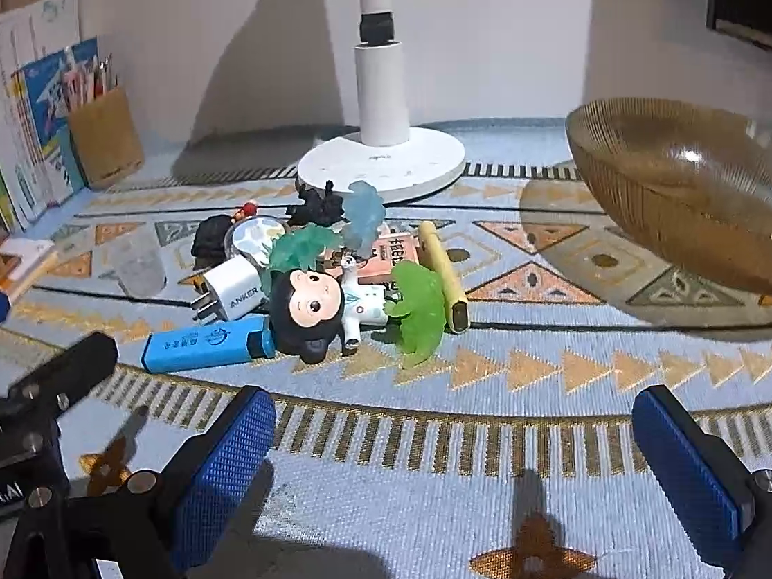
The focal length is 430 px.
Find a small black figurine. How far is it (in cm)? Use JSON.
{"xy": [305, 302], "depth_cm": 19.6}
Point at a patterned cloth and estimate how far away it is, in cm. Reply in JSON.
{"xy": [467, 512], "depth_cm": 14.3}
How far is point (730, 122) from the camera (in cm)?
33.1
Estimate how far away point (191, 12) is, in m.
0.389
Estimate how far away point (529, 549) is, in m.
0.129
